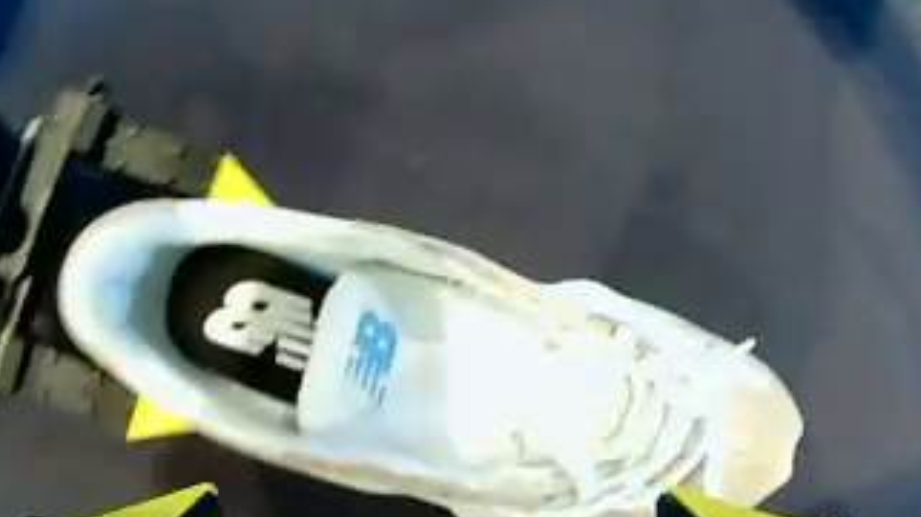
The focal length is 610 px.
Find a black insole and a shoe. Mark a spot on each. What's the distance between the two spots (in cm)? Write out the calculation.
Black insole: pixel (239, 303), depth ≈ 23.3 cm
Shoe: pixel (342, 351), depth ≈ 17.4 cm
Offset across the image ≈ 5.3 cm
Depth offset = 23.3 - 17.4 = 5.9 cm
Distance = sqrt(offset across the image^2 + depth offset^2) = sqrt(5.3^2 + 5.9^2) = 7.9 cm
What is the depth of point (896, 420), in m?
0.281
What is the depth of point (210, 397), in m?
0.191
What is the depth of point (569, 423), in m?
0.179
